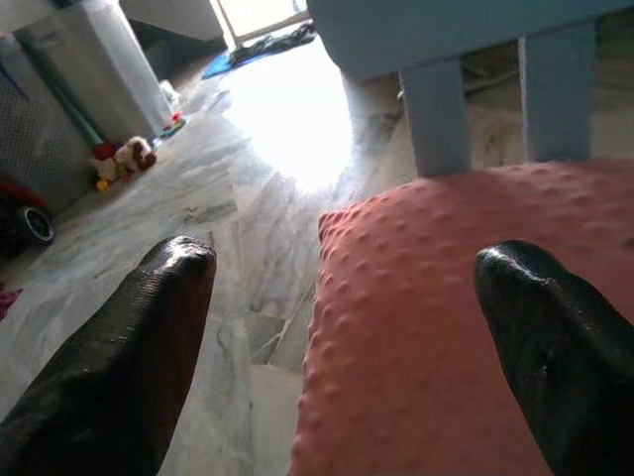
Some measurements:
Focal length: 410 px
(1) Distance of point (584, 422) from the lens?
Solution: Point (584, 422) is at a depth of 0.061 m.
(2) Is the separation between point (409, 37) and the camera under 0.5 m? Write 1 for yes and 0 for no.
Solution: 1
(3) Distance between point (344, 320) and point (229, 361) please
Solution: A string stretched from point (344, 320) to point (229, 361) would measure 0.575 m.
(4) How far is point (204, 211) from where the picture was taken?
Solution: The camera is separated from point (204, 211) by 1.149 m.
(5) i need the depth for point (229, 361)
Solution: The camera sees point (229, 361) at a depth of 0.774 m.
(6) Which object, point (275, 217) or point (427, 64), has more distance to the camera?
Solution: Comparing point (427, 64) and point (275, 217), the more distant object is point (275, 217).
(7) How far is point (344, 320) from me, looking through this camera?
Solution: Along the camera's viewing axis, point (344, 320) is 0.263 m out.
(8) Estimate how far point (275, 217) lies from point (427, 64) in the physical scene.
Solution: Measured point to point, point (427, 64) and point (275, 217) are 0.743 m apart.
